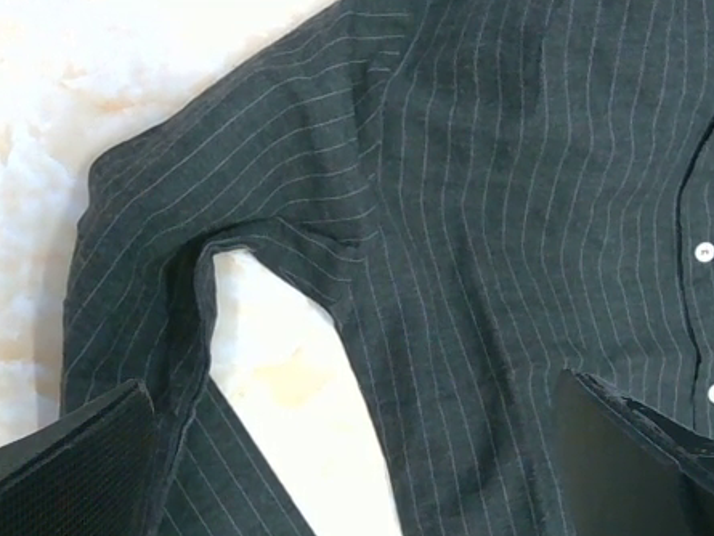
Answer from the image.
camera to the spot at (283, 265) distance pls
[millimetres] 365
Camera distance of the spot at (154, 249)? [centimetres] 31.5
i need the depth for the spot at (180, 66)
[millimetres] 377
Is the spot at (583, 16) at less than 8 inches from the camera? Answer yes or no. No.
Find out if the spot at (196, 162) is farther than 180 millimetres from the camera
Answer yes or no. Yes.
